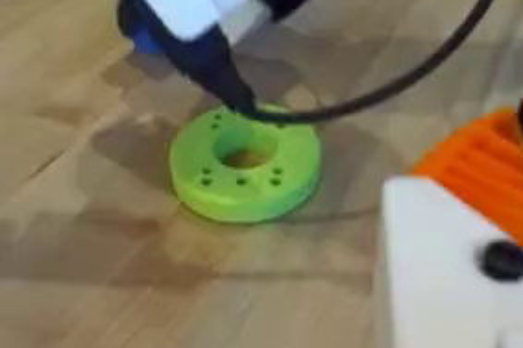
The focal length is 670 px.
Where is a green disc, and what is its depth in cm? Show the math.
Position in the image: (246, 163)
Opposite edges: (171, 154), (314, 185)
Apparent size = sqrt((314 - 171)**2 + (185 - 154)**2) = 146 px
Physical size ~ 8.5 cm
Distance = focal length * physical size / apparent size = 670 * 8.5 / 146 = 39.0 cm
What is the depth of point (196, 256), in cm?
35.6
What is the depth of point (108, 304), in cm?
33.1
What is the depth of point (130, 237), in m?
0.365
